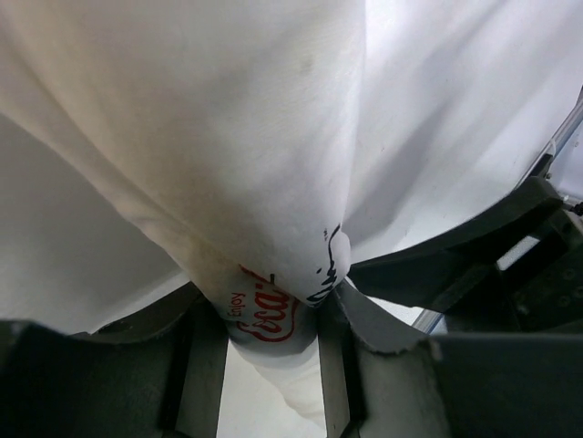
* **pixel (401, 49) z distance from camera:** 19 centimetres
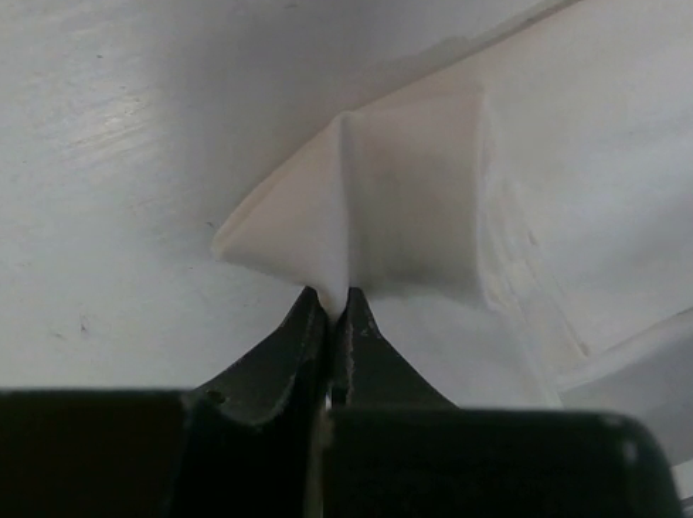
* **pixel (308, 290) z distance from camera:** 14 centimetres
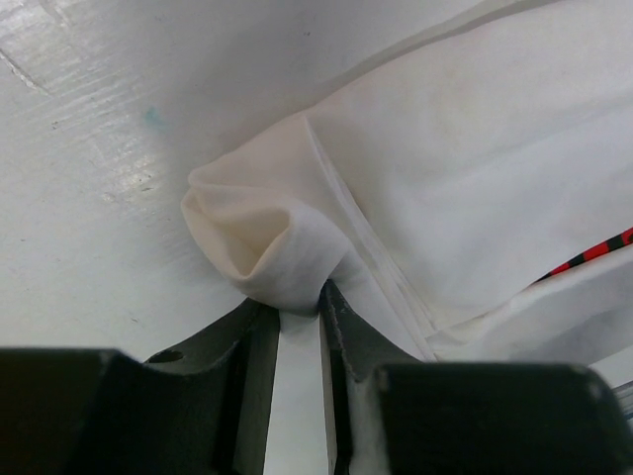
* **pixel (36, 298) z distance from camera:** 13 centimetres
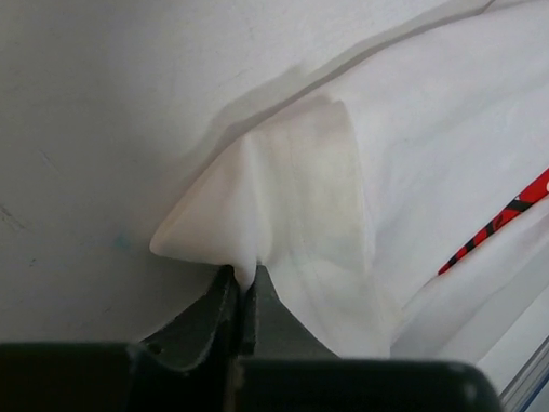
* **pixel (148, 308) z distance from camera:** 14 centimetres
